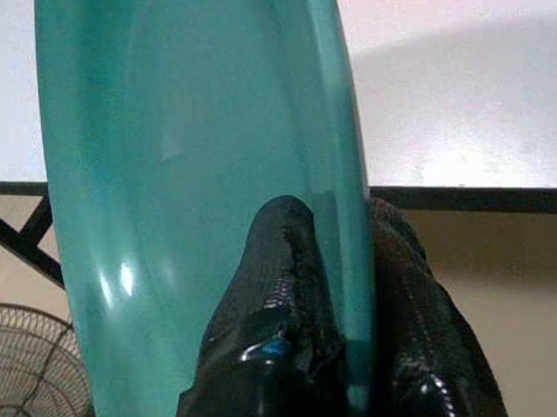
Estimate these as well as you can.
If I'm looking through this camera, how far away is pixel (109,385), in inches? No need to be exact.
8 inches
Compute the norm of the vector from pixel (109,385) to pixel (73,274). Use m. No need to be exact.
0.05 metres
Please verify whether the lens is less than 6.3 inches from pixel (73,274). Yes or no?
No
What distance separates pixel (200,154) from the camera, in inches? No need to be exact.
6 inches
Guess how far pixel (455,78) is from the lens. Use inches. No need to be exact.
10 inches
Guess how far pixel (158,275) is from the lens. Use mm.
197 millimetres
